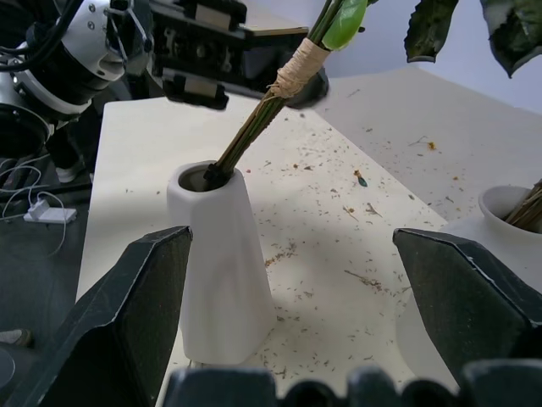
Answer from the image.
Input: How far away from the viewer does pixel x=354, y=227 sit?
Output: 37.0 centimetres
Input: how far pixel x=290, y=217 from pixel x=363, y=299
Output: 12.6 centimetres
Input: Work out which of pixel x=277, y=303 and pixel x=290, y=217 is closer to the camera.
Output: pixel x=277, y=303
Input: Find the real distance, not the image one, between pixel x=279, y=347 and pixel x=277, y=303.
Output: 4.0 centimetres
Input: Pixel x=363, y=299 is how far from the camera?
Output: 29.2 centimetres
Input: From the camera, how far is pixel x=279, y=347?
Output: 25.6 centimetres
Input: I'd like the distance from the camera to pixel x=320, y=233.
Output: 36.1 centimetres
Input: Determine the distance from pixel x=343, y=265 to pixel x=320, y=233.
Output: 4.9 centimetres
